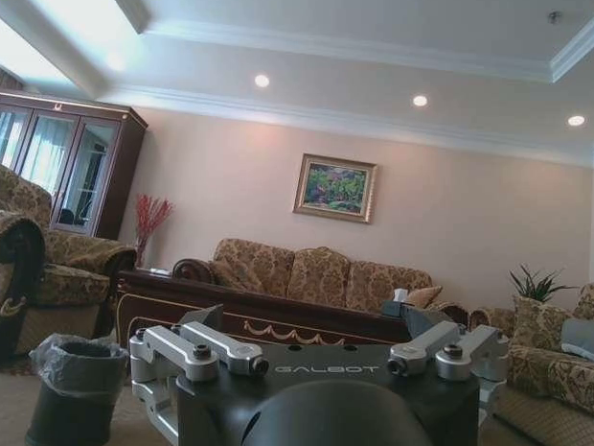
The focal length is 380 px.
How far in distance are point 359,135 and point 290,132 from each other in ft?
2.37

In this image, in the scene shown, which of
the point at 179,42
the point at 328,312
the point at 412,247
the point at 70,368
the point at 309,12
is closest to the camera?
the point at 70,368

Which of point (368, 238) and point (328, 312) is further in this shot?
point (368, 238)

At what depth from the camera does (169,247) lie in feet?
12.39

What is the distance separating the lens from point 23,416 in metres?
1.18

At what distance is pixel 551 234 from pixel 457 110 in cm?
152.1

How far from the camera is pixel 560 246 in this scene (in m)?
3.59

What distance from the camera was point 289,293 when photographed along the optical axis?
3.23m

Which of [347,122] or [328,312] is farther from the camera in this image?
[347,122]

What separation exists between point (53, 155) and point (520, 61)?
4246 mm

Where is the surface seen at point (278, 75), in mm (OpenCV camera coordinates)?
(-174, -1368, 3471)

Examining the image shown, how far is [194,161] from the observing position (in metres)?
3.94

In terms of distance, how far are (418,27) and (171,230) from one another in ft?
9.38

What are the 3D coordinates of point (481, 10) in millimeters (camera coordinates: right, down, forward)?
(1234, -1424, 2494)

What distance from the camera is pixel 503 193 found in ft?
12.21

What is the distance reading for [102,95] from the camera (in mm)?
4120

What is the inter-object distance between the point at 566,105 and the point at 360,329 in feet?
9.62

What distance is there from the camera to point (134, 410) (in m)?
1.40

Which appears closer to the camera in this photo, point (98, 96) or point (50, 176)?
point (50, 176)

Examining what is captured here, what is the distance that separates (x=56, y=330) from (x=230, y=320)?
0.97 meters

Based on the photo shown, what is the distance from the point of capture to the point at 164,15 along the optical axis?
3060 mm

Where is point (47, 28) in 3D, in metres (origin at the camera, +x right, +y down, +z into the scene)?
(-2.217, -1.730, 3.295)

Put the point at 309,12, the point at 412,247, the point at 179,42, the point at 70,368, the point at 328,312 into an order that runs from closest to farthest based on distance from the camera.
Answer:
the point at 70,368, the point at 328,312, the point at 309,12, the point at 179,42, the point at 412,247
